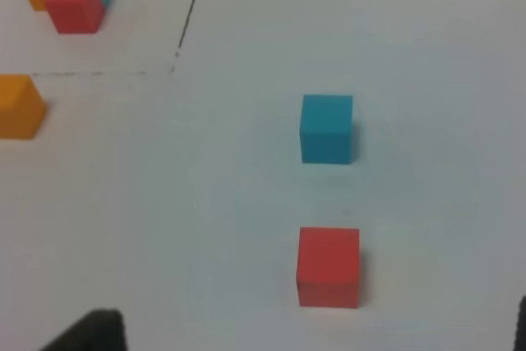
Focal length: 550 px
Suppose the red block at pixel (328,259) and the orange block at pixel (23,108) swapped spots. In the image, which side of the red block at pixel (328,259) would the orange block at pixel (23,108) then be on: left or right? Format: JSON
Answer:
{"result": "right"}
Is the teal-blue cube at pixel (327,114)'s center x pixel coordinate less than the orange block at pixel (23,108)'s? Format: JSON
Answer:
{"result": "no"}
